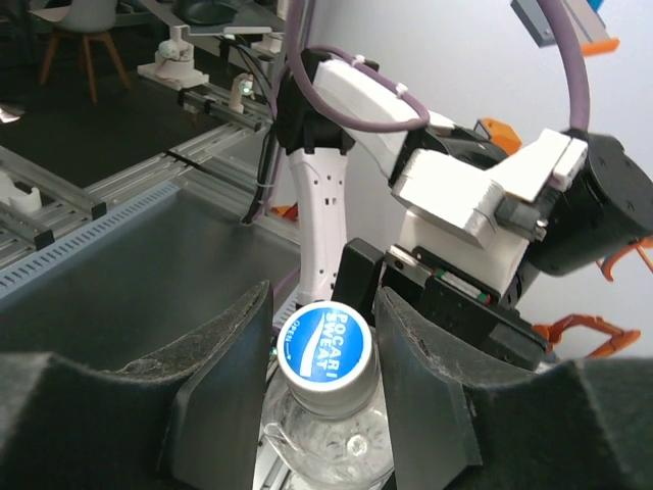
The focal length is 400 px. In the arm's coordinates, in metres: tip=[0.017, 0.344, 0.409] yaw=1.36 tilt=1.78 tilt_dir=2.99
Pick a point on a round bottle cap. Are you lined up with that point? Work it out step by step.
Round bottle cap: pixel (327, 344)
Spot straight below the gripper: below the image
Offset right in the image: about -0.002 m
Offset up in the image: about -0.031 m (measured parallel to the ground, though from here the point appears above the landing spot)
Image right, in the arm's axes = (cos(yaw), sin(yaw)) = (cos(1.36), sin(1.36)) = (0.209, 0.978)
Image up, in the arm's axes = (-sin(yaw), cos(yaw)) = (-0.978, 0.209)
Move = offset right * image right + offset up * image up = -0.002 * (0.209, 0.978) + (-0.031) * (-0.978, 0.209) = (0.030, -0.008) m
Goal = tip + move = (0.017, 0.344) + (0.030, -0.008) = (0.047, 0.336) m
Length of the move = sqrt(0.030^2 + (-0.008)^2) = 0.031 m
Lined up (within 0.02 m)? 0.031 >= 0.02, so no
